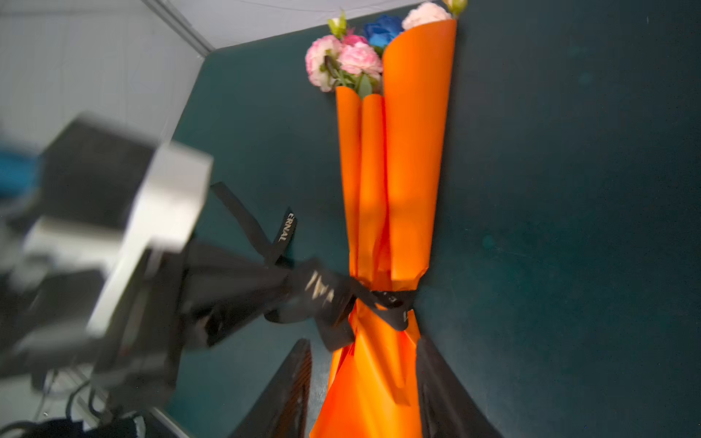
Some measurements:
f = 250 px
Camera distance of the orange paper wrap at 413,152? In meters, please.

0.294

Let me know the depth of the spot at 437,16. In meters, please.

0.348

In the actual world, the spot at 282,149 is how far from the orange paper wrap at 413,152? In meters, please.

0.276

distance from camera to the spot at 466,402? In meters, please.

0.063

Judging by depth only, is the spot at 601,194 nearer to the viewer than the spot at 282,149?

Yes.

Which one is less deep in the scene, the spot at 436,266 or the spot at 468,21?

spot at 436,266

